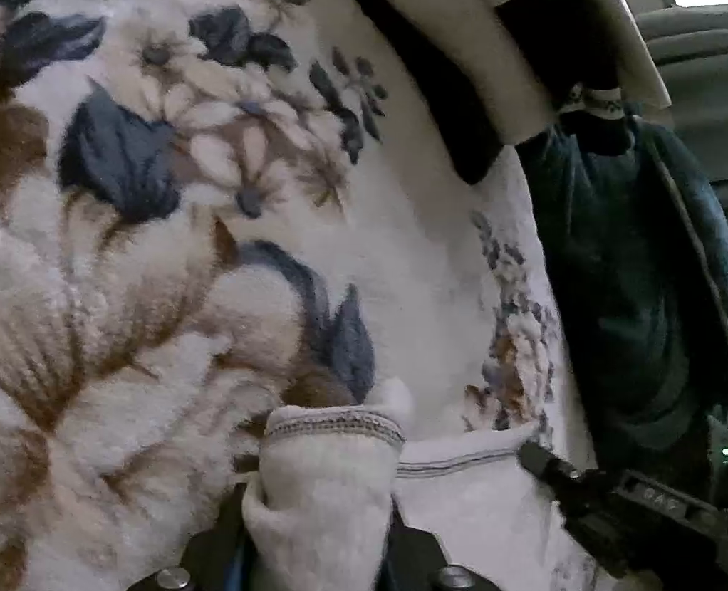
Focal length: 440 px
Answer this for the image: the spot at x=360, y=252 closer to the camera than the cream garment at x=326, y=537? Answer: No.
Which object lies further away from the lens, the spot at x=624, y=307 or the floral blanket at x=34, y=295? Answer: The spot at x=624, y=307.
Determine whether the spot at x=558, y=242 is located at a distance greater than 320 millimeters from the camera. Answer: Yes.
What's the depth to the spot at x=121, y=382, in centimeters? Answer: 10.2 centimeters.
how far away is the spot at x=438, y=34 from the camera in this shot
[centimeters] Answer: 26.1 centimeters.
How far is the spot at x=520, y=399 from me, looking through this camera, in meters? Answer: 0.324 meters.
